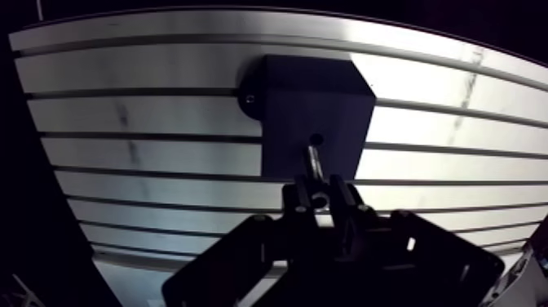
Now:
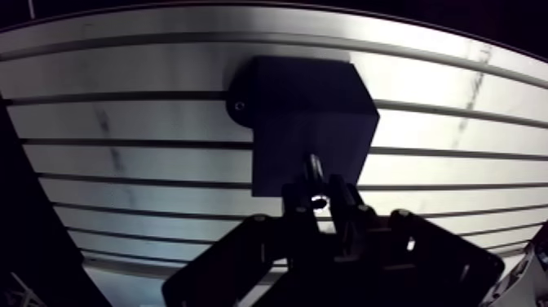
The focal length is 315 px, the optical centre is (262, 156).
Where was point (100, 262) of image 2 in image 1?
[110, 256]
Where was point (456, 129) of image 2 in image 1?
[451, 126]
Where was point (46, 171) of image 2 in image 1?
[63, 164]
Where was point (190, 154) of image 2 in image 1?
[204, 148]
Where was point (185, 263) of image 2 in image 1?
[194, 256]
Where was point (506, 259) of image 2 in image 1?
[504, 257]
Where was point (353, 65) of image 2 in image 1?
[353, 63]
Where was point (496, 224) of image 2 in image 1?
[493, 222]
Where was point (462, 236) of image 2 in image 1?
[460, 234]
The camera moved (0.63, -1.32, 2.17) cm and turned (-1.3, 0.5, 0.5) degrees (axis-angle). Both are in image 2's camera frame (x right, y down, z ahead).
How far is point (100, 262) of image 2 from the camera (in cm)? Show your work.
Same point in image 1: (110, 256)
Lens distortion: too large to triangulate
Depth by eye ≈ 41.4 cm
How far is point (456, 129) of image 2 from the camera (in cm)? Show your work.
Same point in image 1: (451, 126)
Lens distortion: too large to triangulate
Depth by eye ≈ 26.8 cm
